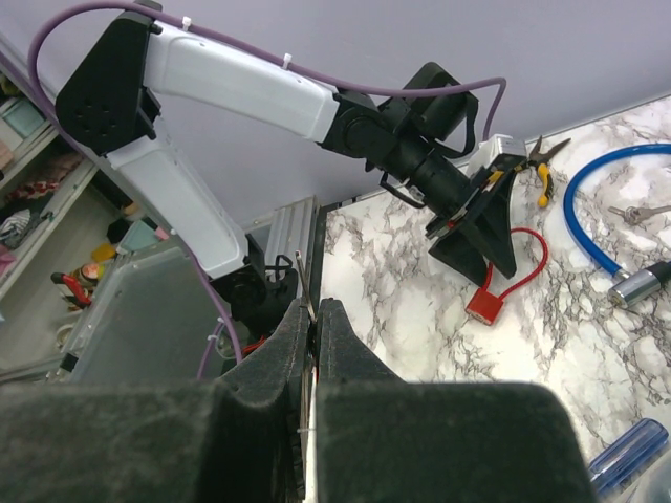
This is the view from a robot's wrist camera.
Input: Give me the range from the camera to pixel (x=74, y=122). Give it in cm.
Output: around 37.1 centimeters
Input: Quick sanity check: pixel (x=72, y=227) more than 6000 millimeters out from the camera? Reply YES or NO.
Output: NO
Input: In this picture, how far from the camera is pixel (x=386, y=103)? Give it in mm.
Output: around 460 millimeters
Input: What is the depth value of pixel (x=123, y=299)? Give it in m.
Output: around 0.892 meters
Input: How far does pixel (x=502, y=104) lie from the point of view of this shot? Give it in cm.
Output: around 66.9 centimeters
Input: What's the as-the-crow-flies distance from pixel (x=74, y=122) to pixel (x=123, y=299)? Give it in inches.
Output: around 24.0 inches
